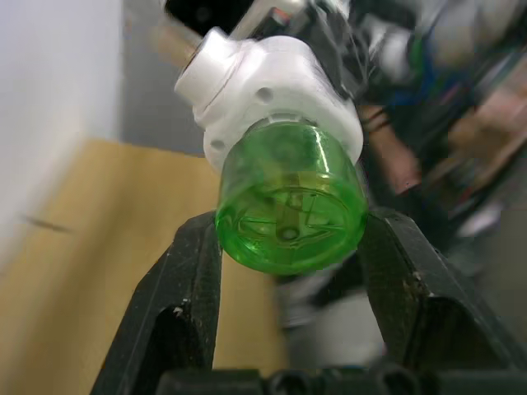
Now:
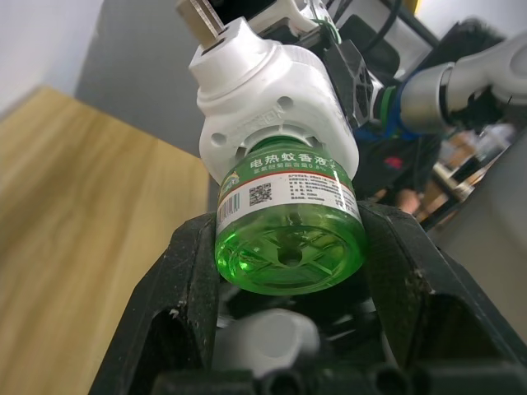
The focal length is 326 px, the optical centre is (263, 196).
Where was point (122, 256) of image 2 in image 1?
hidden
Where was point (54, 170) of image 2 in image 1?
[113, 209]
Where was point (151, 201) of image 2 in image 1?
hidden
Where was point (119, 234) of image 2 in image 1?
hidden
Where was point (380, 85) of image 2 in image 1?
[405, 36]
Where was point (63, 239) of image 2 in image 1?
[133, 270]
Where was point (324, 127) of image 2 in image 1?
moved
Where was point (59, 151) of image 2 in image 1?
[114, 191]
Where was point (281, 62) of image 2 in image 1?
moved
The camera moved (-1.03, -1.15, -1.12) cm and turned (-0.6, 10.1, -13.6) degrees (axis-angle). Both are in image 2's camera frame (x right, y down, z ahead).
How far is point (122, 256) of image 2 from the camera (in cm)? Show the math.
Same point in image 1: hidden, so can't triangulate
Depth: about 38.3 cm
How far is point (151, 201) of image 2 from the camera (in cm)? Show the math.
Same point in image 1: hidden, so can't triangulate
Depth: about 47.6 cm
